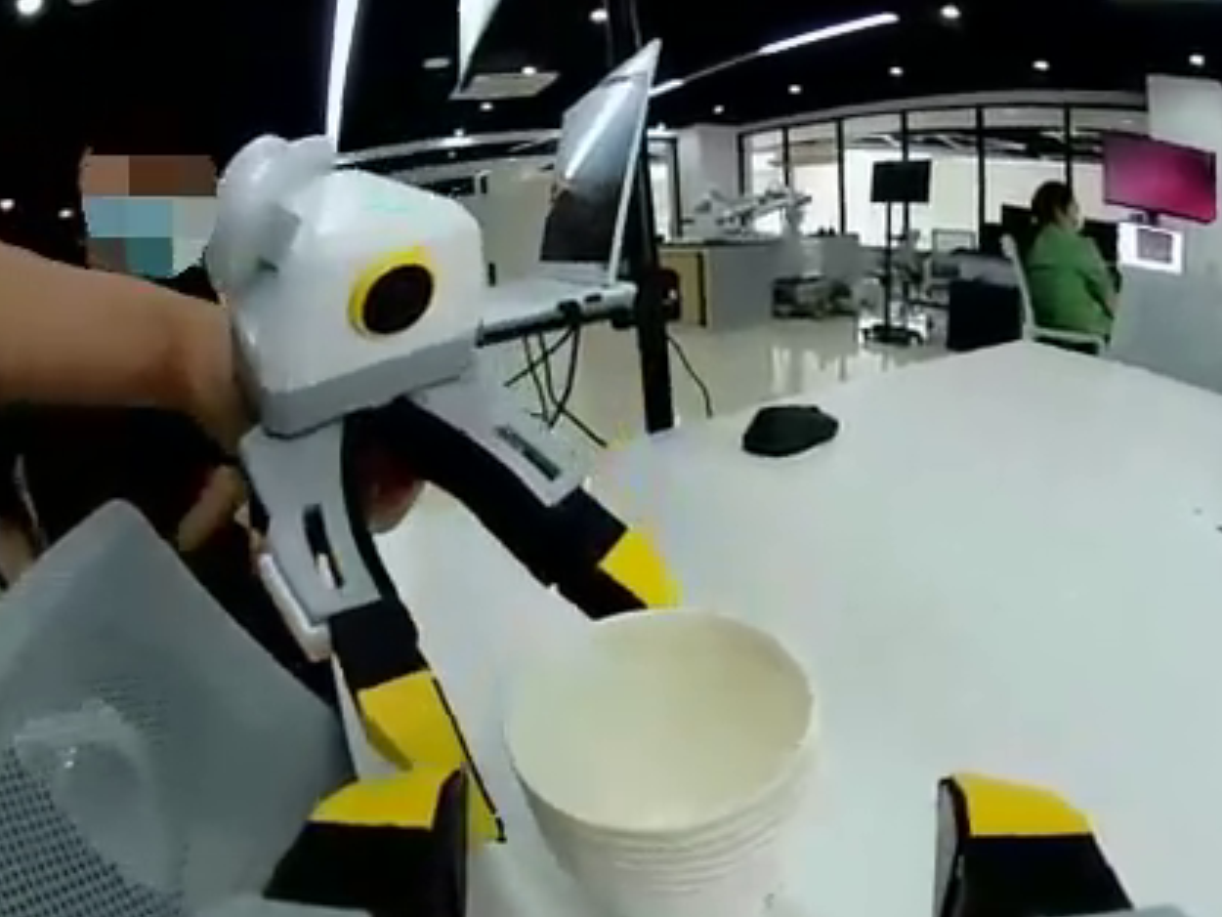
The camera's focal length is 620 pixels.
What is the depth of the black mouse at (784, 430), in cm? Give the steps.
Actual size: about 8.9 cm
Endpoints: (748, 430), (836, 430)
Size in the image = 836 - 748 = 88 px
Depth = focal length * actual size / size in the image = 620 * 8.9 / 88 = 62.7 cm
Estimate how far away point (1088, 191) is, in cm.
403.2
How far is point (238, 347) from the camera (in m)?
0.149
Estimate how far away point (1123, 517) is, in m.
0.428
